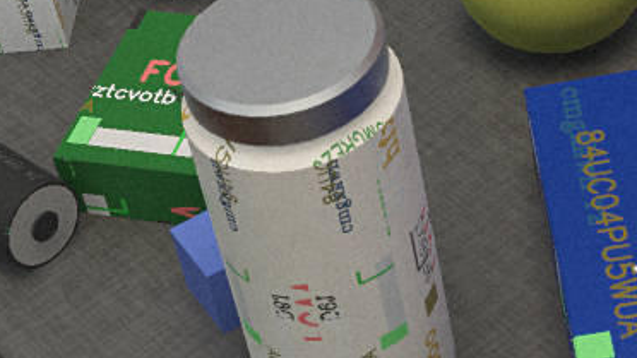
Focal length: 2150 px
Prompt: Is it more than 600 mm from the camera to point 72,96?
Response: Yes

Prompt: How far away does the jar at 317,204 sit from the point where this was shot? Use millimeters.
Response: 587

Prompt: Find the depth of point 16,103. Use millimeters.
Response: 808

